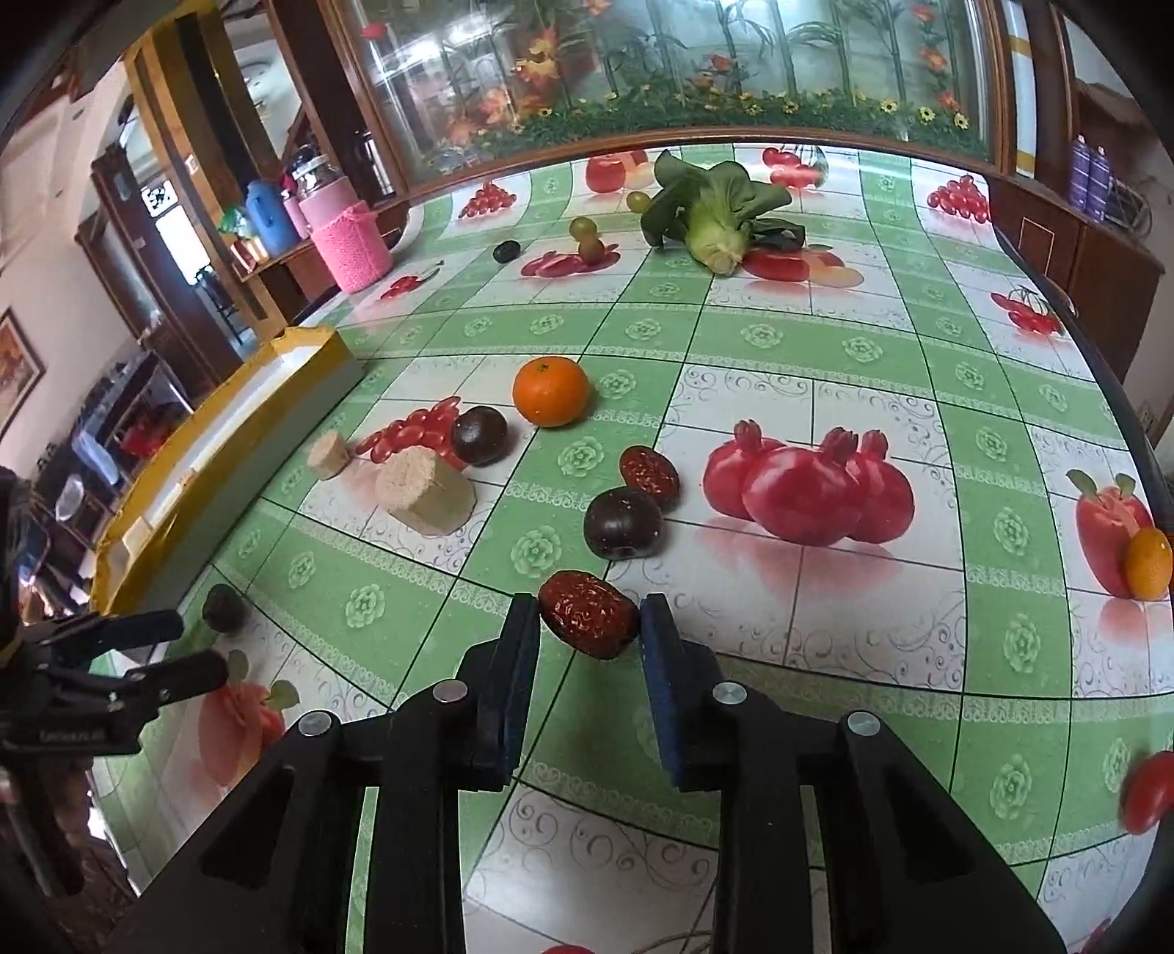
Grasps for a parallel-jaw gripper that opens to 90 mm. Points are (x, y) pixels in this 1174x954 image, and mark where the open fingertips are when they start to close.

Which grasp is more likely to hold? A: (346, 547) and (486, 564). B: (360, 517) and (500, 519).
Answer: B

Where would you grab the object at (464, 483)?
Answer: [[399, 553], [455, 460]]

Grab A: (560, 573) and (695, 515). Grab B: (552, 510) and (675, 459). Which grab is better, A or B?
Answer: A

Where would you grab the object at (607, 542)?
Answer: [[558, 554], [690, 514]]

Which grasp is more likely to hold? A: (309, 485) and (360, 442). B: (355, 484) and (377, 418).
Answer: A

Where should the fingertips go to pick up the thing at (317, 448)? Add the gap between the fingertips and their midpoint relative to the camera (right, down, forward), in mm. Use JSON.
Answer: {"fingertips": [[304, 489], [362, 433]], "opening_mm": 49, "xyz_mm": [-150, -17, 241]}

